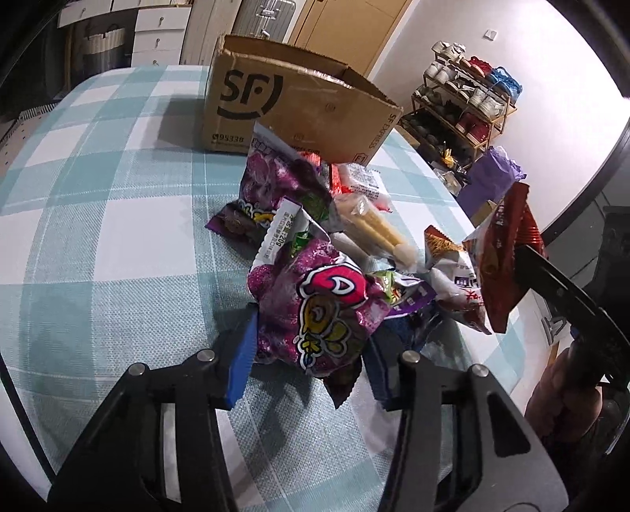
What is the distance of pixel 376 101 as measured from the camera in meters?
0.246

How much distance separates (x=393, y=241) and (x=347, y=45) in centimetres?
316.3

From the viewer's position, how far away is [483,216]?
133.3cm

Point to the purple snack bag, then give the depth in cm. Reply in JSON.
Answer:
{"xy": [315, 311], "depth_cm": 10.0}

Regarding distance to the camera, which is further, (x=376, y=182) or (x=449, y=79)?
(x=449, y=79)

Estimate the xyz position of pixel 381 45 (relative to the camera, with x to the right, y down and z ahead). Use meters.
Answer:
(0.922, -2.576, 2.178)

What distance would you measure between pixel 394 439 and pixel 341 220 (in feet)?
0.618

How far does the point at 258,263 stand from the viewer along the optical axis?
0.447 ft

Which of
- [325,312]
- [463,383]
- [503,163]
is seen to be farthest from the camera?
[503,163]

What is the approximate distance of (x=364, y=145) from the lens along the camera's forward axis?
0.307 meters

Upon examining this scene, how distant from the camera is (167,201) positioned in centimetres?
20.1

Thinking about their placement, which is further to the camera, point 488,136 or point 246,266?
point 488,136

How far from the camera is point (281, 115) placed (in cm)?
24.3

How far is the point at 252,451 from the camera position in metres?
0.115

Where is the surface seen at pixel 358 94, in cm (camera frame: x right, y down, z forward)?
(5.7, -17.7, 23.5)

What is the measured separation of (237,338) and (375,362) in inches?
2.06

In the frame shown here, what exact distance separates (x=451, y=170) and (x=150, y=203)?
1549 millimetres

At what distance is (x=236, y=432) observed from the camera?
0.120 metres
